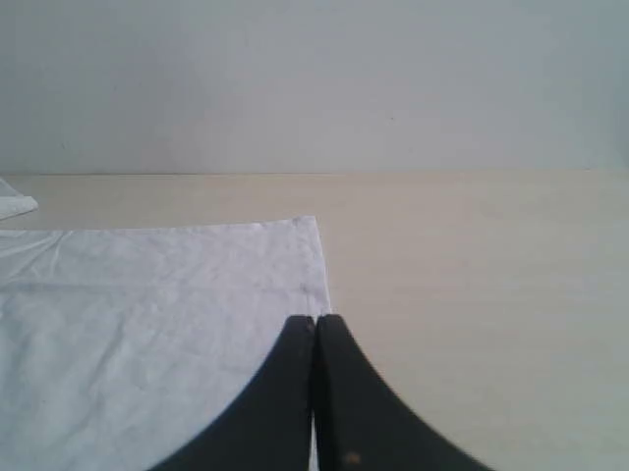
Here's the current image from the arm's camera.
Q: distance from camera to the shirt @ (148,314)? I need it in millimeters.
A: 408 millimeters
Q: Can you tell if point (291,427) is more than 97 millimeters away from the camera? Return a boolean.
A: false
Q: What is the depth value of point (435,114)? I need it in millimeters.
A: 624 millimeters
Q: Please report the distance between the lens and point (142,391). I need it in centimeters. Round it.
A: 34 centimeters
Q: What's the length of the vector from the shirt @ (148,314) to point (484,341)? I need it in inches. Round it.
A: 11 inches
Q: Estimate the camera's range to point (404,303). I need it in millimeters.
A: 416 millimeters
